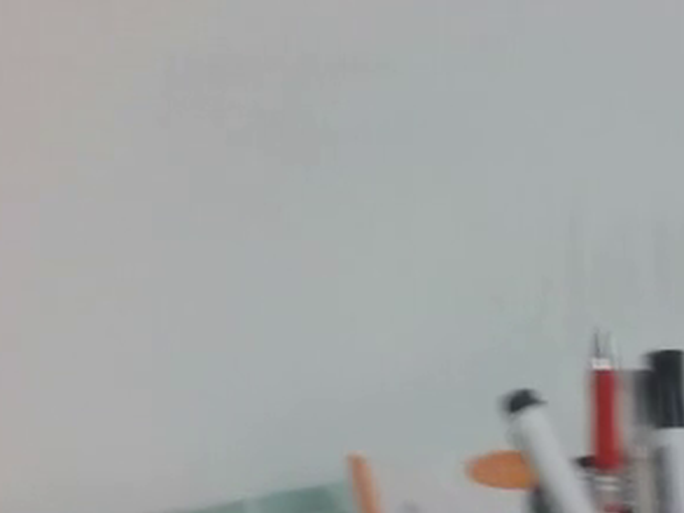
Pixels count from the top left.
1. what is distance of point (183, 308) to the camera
736 mm
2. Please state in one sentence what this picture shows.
The picture shows a blurry, pale grey surface with several pens or markers at the lower right and some orange and green shapes along the bottom edge.
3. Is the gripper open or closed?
This cannot be determined, as no gripper is clearly visible.
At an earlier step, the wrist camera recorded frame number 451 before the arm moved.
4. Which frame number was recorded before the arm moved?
Frame number 451.
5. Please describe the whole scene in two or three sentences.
Most of the view is filled by a plain, pale grey surface, and the image is blurry. At the lower right are several upright or leaning pens or markers, including white ones with black ends and a red one with a metallic-looking tip. Along the bottom edge there are a pale green area, a narrow orange strip and an orange oval.
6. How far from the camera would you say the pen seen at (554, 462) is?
516 mm
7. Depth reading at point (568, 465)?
520 mm
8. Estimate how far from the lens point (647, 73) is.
768 mm
